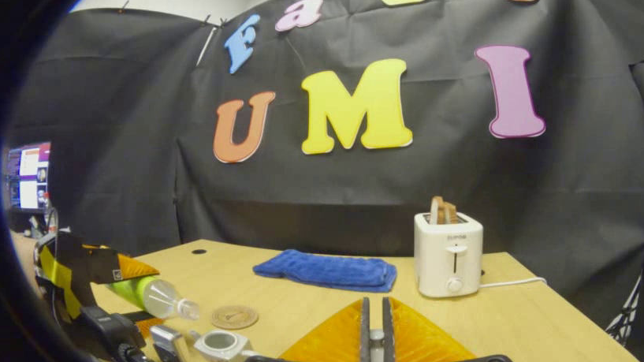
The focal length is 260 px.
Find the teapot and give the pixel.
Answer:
(221,345)

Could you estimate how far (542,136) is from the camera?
0.434 m

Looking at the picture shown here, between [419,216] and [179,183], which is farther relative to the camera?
[179,183]

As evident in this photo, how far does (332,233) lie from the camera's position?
0.741m

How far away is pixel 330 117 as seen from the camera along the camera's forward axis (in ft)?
2.501

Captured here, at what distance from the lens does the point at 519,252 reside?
0.496 metres

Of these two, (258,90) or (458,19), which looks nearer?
(458,19)

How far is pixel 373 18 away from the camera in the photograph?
713 mm

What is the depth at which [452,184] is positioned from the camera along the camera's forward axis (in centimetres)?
57.7

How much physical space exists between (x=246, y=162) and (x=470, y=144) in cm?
74.9

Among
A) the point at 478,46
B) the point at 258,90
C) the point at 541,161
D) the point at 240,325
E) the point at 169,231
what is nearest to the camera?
the point at 240,325

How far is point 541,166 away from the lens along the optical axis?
1.459 ft

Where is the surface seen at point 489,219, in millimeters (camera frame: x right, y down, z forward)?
(431, 116, 544)

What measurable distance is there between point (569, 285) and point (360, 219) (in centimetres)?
67.3

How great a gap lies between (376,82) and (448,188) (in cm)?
41.1

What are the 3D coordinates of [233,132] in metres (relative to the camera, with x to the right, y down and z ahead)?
(-0.367, -0.221, 0.968)

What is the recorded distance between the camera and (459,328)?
0.922 feet

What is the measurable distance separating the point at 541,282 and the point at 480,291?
14.6 cm
